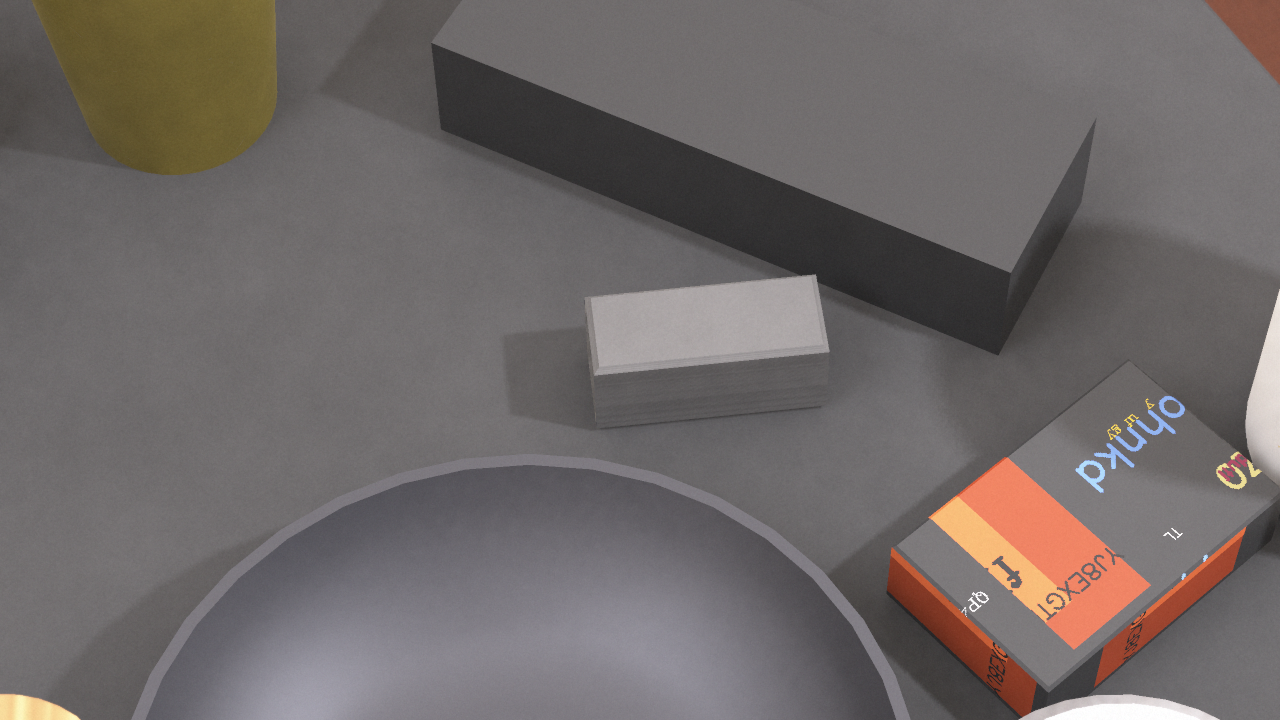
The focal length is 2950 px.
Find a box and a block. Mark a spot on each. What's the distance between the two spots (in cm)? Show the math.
Box: at (1083, 543), depth ≈ 67.5 cm
Block: at (783, 142), depth ≈ 72.6 cm
Gap in the image plane ≈ 11.6 cm
Depth gap = 72.6 − 67.5 = 5.1 cm
Straight-line distance = √(gap in the image plane² + depth gap²) = √(11.6² + 5.1²) = 12.7 cm
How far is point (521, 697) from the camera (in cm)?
67.7
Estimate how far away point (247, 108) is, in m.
0.76
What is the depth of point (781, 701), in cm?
66.4
